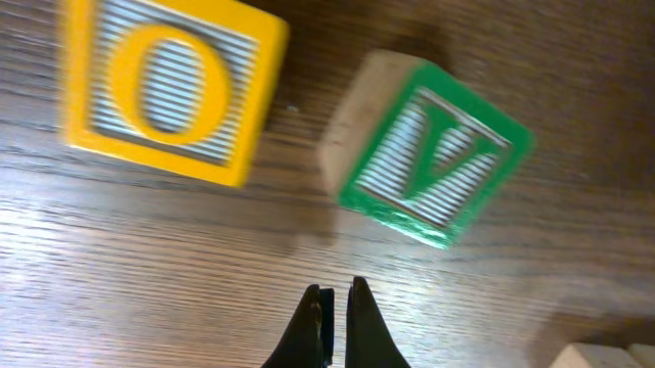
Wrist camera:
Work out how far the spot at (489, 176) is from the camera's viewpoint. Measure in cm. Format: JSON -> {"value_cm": 6.6}
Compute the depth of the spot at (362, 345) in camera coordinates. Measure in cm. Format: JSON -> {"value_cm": 6.4}
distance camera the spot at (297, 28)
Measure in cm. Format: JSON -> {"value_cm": 7.9}
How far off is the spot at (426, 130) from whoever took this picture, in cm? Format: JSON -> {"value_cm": 6.1}
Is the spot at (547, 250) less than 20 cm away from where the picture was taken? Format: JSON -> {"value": true}
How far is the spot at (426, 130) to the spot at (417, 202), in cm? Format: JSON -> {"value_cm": 1.5}
